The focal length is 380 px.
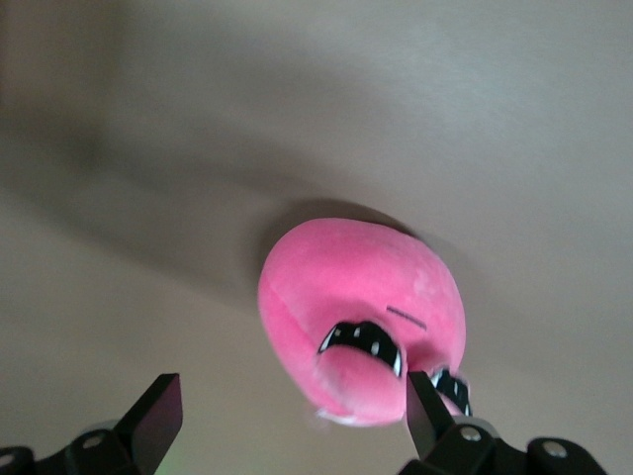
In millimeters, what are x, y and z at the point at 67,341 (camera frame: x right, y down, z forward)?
(-304, 124, 458)

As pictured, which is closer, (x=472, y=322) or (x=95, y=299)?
(x=472, y=322)

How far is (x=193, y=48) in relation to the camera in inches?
12.31

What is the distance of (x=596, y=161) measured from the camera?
0.315 m

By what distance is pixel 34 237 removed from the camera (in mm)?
402

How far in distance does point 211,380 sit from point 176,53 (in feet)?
1.165

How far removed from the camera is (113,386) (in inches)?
18.98

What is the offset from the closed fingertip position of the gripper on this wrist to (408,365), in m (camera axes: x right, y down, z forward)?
(0.066, 0.018, 0.072)

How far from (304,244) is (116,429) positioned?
0.190m

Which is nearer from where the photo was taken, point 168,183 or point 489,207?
point 489,207

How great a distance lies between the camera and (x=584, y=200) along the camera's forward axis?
328mm

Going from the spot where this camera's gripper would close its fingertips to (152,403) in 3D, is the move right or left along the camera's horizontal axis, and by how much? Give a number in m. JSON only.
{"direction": "left", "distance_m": 0.044}

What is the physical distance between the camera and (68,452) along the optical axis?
0.100 meters

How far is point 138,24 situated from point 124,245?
0.209 metres

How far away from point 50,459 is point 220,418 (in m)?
0.419

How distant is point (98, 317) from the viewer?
43.8 cm

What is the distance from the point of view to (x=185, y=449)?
20.43 inches

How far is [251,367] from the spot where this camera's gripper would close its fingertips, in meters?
0.303

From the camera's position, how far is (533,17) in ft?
0.918

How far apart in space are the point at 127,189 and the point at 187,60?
0.137 m

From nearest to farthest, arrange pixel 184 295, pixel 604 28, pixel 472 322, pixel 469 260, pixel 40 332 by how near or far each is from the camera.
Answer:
pixel 604 28
pixel 469 260
pixel 472 322
pixel 184 295
pixel 40 332

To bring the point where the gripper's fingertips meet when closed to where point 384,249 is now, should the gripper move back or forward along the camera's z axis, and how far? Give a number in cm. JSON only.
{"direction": "forward", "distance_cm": 11.2}

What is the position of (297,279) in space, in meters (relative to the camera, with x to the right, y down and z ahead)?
(-0.016, 0.029, 0.274)

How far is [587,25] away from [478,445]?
0.318 metres

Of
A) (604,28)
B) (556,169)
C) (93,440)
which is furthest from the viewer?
(556,169)

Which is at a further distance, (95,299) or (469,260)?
(95,299)

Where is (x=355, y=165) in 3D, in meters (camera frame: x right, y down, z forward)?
(0.032, -0.065, 0.338)
